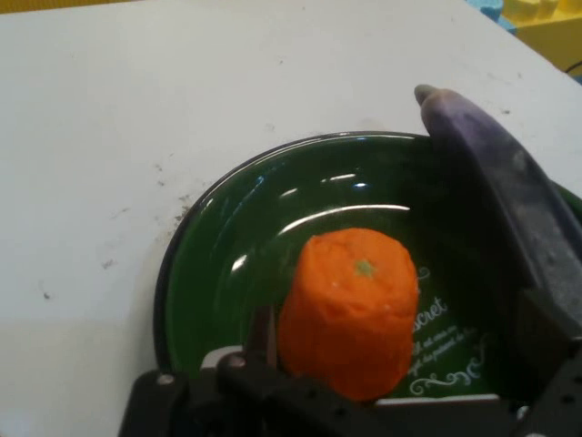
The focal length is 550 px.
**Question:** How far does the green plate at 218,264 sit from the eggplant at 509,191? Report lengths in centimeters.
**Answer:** Looks like 13.7 centimeters.

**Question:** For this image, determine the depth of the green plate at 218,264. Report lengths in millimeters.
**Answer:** Roughly 253 millimeters.

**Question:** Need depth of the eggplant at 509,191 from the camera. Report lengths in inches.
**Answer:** 9.9 inches.

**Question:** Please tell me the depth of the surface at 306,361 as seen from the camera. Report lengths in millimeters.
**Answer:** 214 millimeters or so.

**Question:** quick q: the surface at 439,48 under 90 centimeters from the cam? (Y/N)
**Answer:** Y

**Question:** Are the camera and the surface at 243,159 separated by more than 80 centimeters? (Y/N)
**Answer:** N

